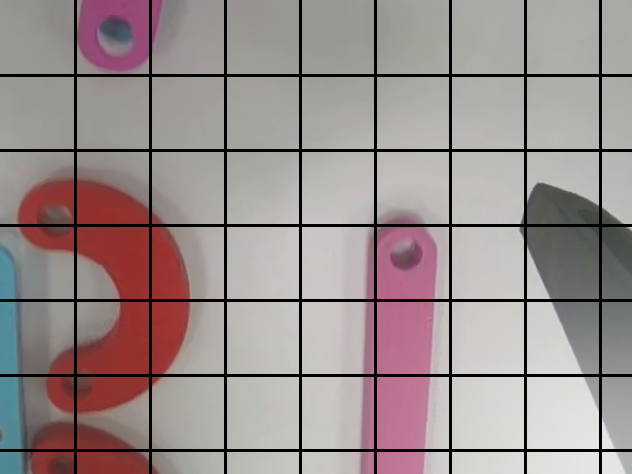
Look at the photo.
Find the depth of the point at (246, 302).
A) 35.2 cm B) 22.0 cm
B
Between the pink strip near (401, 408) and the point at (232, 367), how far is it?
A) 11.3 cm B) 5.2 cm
B
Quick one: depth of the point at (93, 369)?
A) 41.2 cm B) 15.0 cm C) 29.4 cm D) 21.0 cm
D
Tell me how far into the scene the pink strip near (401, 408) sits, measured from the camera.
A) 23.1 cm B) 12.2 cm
A
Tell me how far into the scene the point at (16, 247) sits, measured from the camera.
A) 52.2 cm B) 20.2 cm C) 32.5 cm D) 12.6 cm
B
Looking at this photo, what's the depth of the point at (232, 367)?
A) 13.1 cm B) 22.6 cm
B
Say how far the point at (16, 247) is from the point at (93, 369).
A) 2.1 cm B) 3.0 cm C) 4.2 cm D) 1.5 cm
C
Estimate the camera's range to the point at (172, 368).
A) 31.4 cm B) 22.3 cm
B
